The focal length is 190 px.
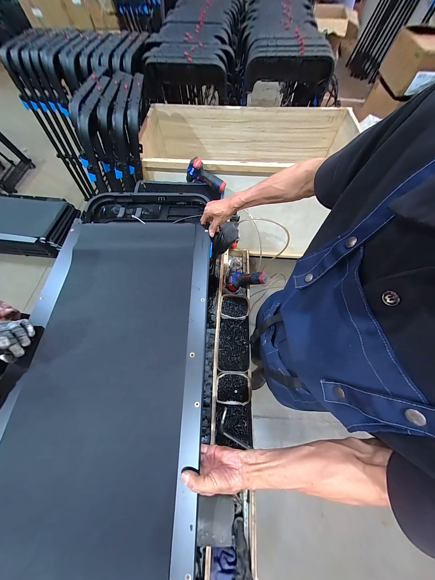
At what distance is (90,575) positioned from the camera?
325 millimetres

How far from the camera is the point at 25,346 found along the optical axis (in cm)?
47.1

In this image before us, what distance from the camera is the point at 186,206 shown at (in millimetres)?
762

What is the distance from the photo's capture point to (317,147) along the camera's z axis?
1406 mm

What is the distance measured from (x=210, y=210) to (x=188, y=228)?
10.2cm

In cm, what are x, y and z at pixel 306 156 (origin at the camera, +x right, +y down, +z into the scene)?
(68.8, -103.5, 144.9)

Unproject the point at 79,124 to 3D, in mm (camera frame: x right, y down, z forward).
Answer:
(-565, -681, 769)

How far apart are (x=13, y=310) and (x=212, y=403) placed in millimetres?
665

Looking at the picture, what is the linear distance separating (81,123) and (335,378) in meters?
1.196

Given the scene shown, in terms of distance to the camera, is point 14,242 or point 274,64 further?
point 14,242

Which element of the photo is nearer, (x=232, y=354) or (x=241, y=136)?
(x=232, y=354)

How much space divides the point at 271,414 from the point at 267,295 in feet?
2.691

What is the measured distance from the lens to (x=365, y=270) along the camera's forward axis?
8.53 inches

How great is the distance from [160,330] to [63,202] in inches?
66.82

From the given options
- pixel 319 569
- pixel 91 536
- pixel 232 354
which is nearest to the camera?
pixel 91 536

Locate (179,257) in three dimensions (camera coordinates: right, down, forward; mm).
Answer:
(-119, -102, 587)

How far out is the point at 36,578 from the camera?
318mm

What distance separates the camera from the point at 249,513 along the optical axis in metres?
0.584

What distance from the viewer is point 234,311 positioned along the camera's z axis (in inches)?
32.24

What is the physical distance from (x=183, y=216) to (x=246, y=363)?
0.624 metres

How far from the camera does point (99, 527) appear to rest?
0.363m

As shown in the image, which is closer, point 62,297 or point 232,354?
point 62,297

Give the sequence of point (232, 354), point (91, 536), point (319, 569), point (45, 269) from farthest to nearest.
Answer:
1. point (45, 269)
2. point (319, 569)
3. point (232, 354)
4. point (91, 536)
